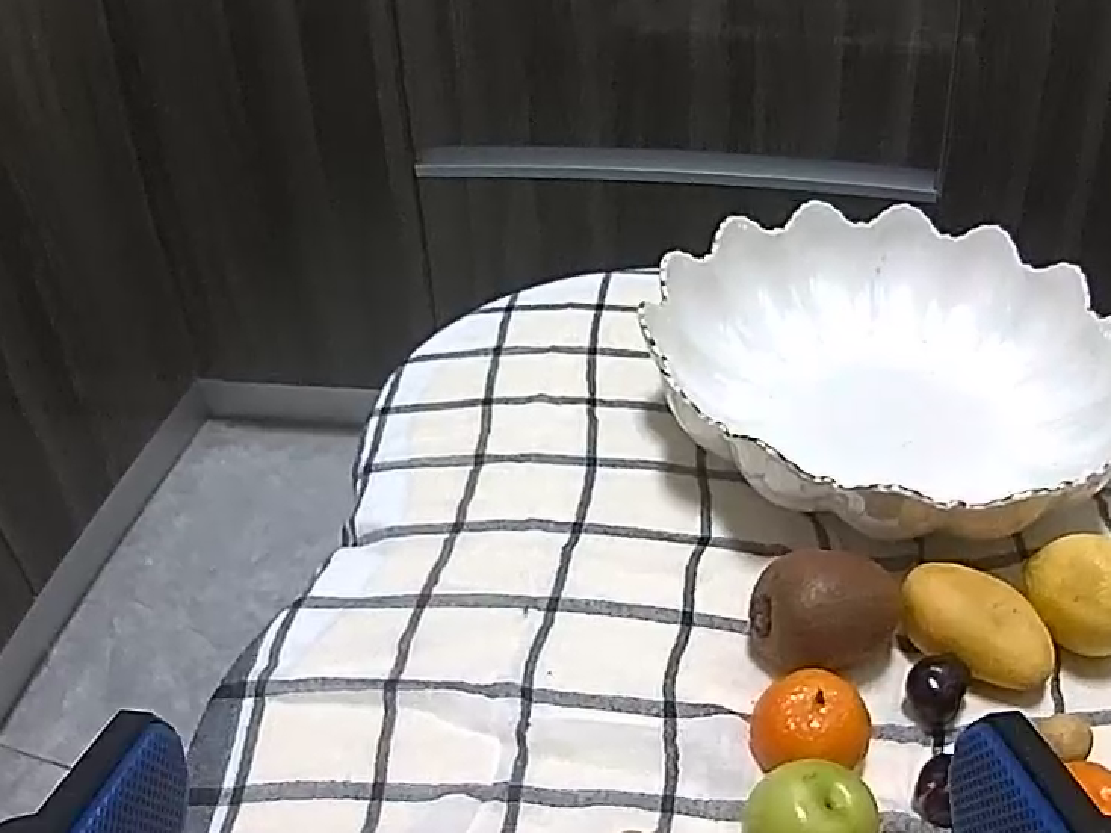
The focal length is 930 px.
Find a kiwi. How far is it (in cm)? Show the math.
Location: (826, 611)
Edges: (748, 610), (897, 610)
Apparent size = 897 - 748 = 149 px
Real size ≈ 6.3 cm
Distance from the camera = focal length * real size / apparent size = 930 * 6.3 / 149 = 39.3 cm
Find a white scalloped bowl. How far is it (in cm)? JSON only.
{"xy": [901, 378], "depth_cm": 54.6}
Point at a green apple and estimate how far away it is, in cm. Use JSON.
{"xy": [809, 823], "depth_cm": 28.7}
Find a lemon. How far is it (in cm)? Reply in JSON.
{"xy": [1087, 584], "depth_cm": 35.9}
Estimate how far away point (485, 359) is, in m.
0.588
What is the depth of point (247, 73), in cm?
97.9
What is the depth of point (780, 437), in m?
0.508
